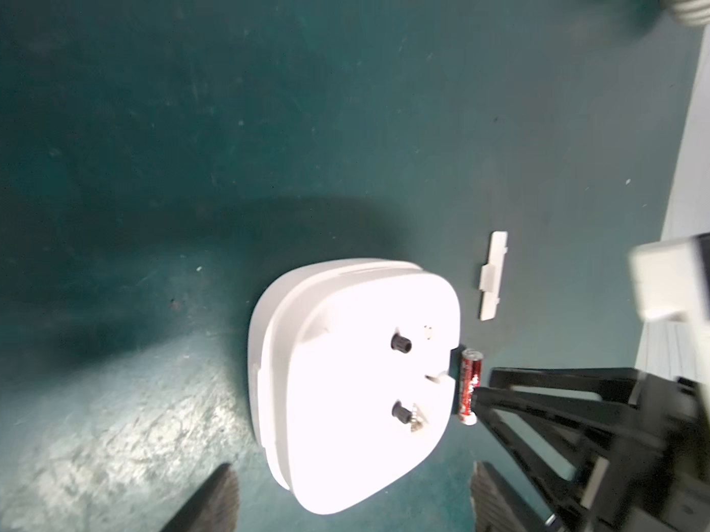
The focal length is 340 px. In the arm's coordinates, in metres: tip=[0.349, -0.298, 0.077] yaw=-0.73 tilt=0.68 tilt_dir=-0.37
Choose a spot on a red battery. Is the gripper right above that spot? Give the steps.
Red battery: pixel (472, 356)
Going straight down, the gripper lands at: (306, 436)
Gap right in the picture ≈ 0.136 m
Gap up in the picture ≈ -0.017 m, ignoring height (the point only appears above the landing spot because of the viewpoint)
Picture right, in the arm's axes = (cos(yaw), sin(yaw)) = (cos(-0.73), sin(-0.73)) = (0.745, -0.667)
Picture up, in the arm's axes = (-sin(yaw), cos(yaw)) = (0.667, 0.745)
Move = gap right × picture right + gap up × picture up = 0.136 × (0.745, -0.667) + (-0.017) × (0.667, 0.745) = (0.090, -0.103) m
New position = tip + move = (0.349, -0.298) + (0.090, -0.103) = (0.439, -0.401) m
Distance to move = √(0.090² + (-0.103)²) = 0.137 m
Lined up (within 0.02 m)? 0.137 ≥ 0.02, so no
